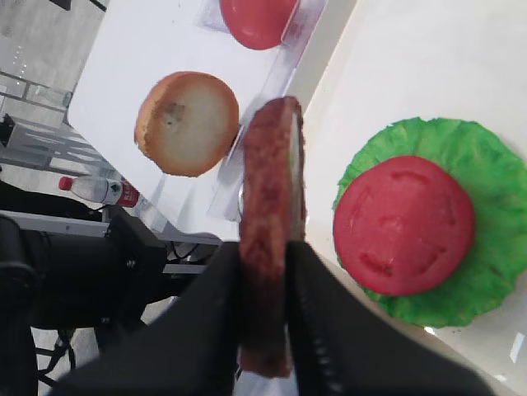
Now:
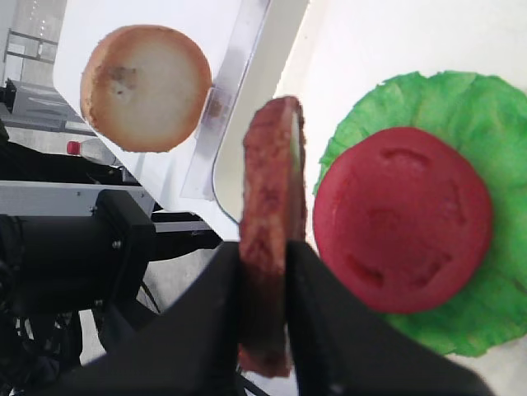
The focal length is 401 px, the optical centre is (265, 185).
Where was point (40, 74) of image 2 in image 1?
[21, 114]
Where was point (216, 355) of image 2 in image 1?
on the gripper
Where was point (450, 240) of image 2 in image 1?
[444, 236]
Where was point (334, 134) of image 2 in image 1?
[351, 162]
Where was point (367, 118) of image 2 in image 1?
[378, 150]
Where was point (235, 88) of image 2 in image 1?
hidden
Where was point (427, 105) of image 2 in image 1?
[425, 141]
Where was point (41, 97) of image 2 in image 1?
[35, 134]
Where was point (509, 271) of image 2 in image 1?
[486, 259]
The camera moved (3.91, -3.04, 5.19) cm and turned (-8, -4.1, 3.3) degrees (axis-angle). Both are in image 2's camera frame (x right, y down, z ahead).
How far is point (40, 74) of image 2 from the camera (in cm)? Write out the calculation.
Same point in image 1: (21, 114)
Lens distortion: small
Corrected for the turn = (21, 114) rotated by (8, 4.1, -3.3) degrees = (47, 72)
Disparity in x = 47 - 40 = 7 px, too small to triangulate
Depth ≈ 365.9 cm
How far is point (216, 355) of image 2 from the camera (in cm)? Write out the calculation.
Same point in image 1: it moves with the camera, so can't triangulate
Depth ≈ 6.6 cm
